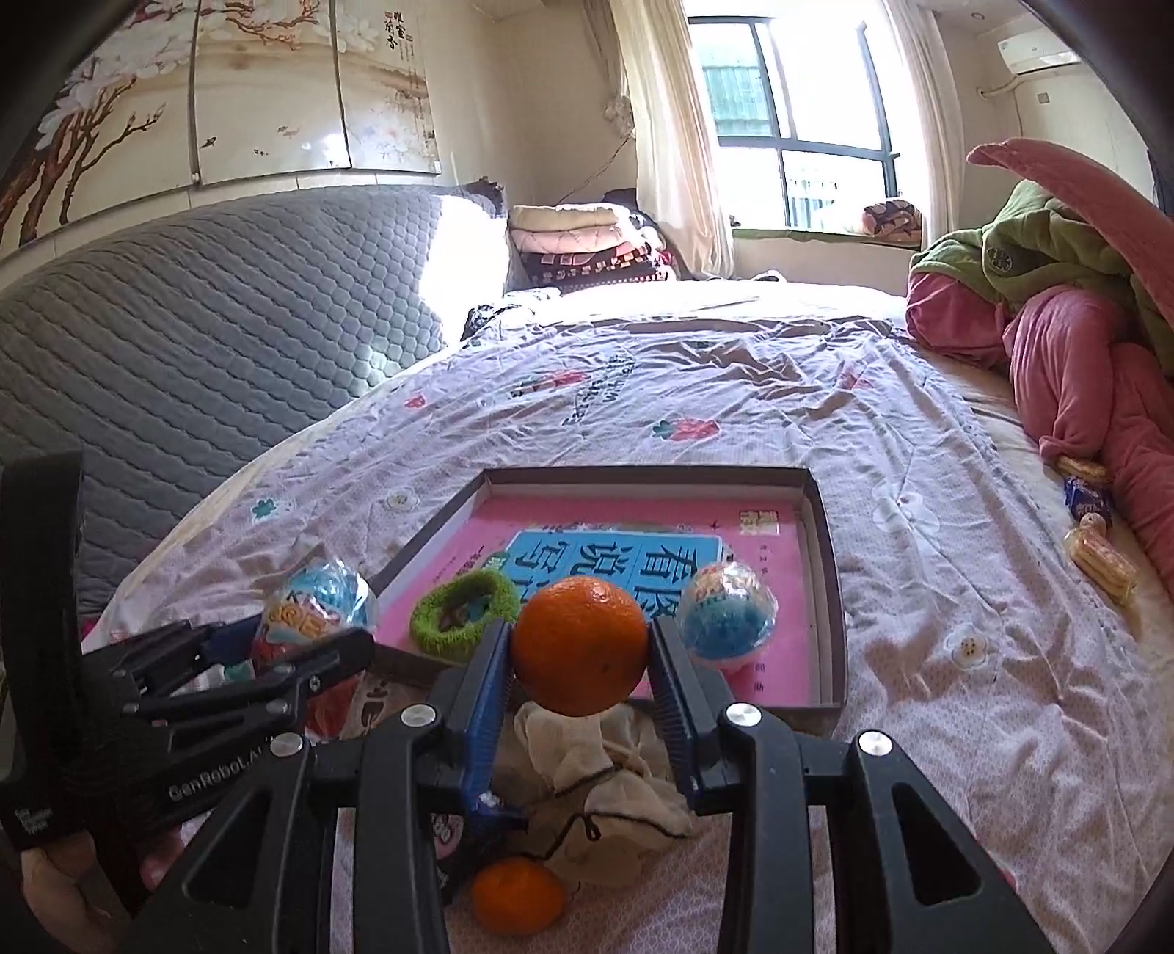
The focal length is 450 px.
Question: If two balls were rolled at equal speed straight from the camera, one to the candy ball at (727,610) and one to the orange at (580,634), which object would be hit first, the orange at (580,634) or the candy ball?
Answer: the orange

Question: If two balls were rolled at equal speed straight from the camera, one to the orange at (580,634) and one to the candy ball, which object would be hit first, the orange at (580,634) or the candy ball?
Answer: the orange

